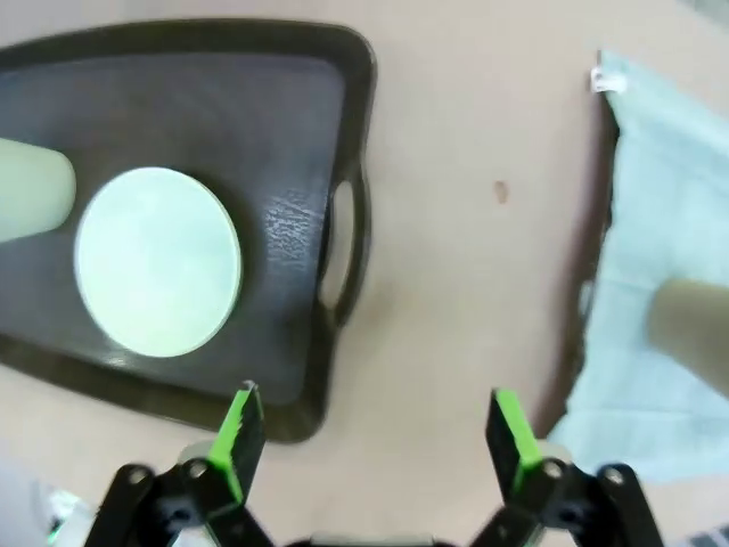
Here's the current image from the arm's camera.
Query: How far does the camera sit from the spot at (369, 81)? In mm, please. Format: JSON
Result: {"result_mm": 238}
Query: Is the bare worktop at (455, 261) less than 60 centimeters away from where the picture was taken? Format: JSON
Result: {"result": true}
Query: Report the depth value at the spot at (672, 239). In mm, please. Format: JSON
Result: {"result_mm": 273}
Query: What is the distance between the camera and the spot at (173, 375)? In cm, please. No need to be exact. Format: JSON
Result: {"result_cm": 29}
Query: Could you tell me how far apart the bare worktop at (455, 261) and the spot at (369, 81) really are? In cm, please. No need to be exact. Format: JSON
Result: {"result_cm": 13}
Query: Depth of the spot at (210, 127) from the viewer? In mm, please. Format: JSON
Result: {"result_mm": 261}
